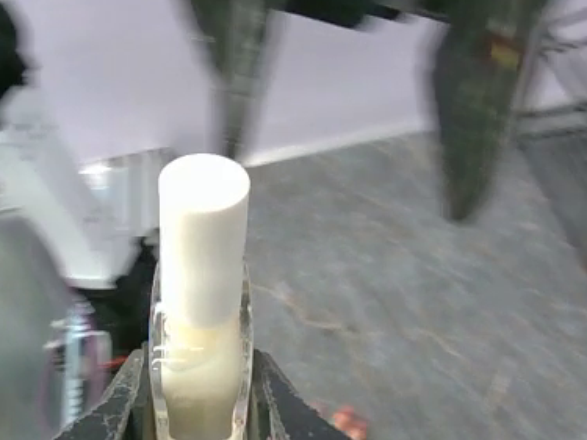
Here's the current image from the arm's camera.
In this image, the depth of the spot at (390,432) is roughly 594 mm.
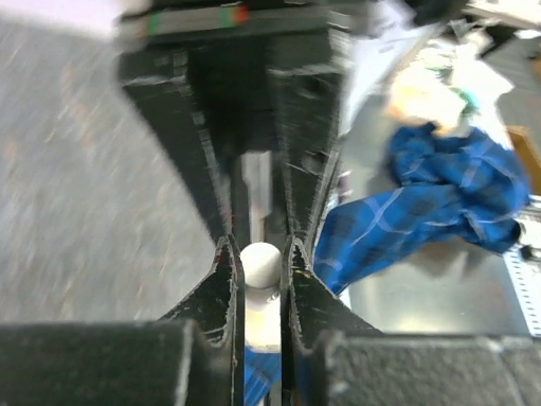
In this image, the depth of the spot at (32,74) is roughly 653 mm.
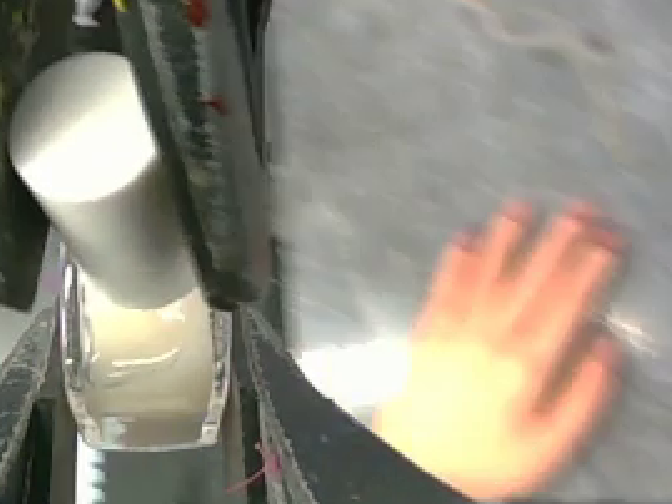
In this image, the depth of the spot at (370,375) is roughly 533 mm.
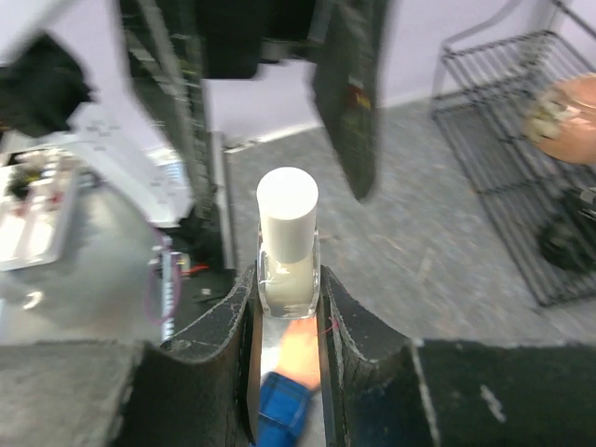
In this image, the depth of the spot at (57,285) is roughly 705 mm.
